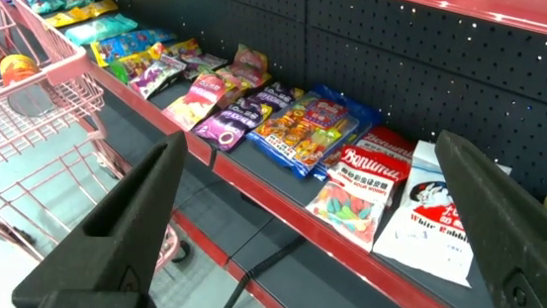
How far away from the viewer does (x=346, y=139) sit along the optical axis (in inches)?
25.32

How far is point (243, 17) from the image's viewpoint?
84.0cm

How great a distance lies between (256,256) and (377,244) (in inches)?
20.35

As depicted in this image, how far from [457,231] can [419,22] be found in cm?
34.8

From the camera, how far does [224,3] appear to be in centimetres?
86.5

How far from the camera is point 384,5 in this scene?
0.573 m

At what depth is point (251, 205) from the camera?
104.3cm

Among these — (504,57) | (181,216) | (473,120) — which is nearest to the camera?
(504,57)

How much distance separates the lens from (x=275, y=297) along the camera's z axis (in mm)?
859

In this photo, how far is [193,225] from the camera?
102.8 cm

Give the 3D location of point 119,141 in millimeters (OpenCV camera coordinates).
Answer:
(-627, -52, 1350)

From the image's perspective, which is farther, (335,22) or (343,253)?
(335,22)

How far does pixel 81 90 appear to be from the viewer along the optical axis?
0.616 meters

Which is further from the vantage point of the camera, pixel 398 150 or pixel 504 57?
pixel 398 150

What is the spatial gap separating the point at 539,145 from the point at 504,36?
0.193 m

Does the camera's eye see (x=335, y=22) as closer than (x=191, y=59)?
Yes

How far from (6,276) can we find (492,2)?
56.36 inches

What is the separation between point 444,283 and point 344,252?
14.6 cm

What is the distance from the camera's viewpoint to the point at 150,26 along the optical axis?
3.832 feet

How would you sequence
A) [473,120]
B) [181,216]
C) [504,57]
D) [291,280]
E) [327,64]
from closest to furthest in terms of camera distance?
[504,57] → [473,120] → [327,64] → [291,280] → [181,216]

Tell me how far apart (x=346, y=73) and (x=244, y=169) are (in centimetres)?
31.1

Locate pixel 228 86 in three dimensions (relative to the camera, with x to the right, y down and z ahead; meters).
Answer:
(-0.104, -0.159, 0.778)

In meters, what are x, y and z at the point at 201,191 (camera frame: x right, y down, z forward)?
(-0.240, 0.127, 1.103)
